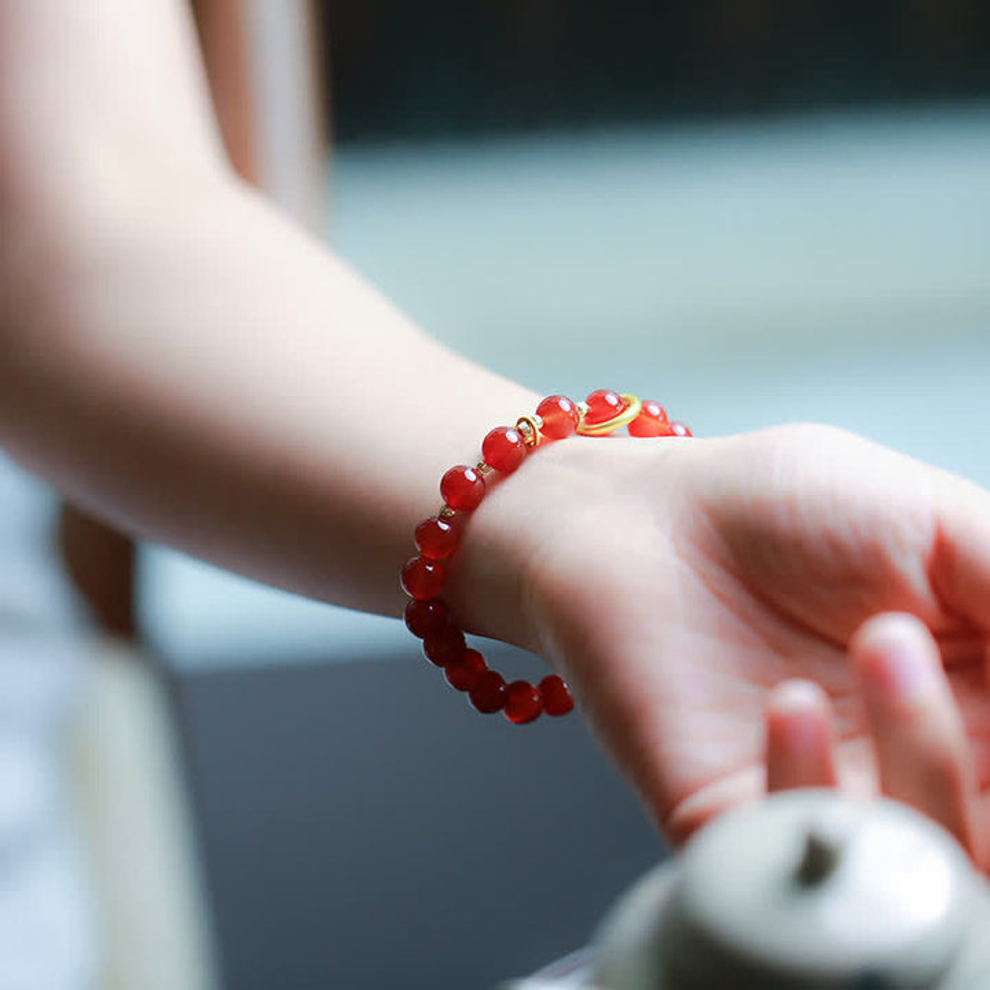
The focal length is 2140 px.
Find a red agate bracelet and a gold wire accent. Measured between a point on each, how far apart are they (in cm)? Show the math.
Red agate bracelet: at (448, 538), depth ≈ 43.2 cm
Gold wire accent: at (613, 421), depth ≈ 44.9 cm
Difference across the image ≈ 4.2 cm
Depth difference = 44.9 − 43.2 = 1.7 cm
Straight-line distance = √(difference across the image² + depth difference²) = √(4.2² + 1.7²) = 4.5 cm
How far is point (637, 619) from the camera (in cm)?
38.9
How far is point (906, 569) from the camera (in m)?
0.379
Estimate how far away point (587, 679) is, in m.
0.390
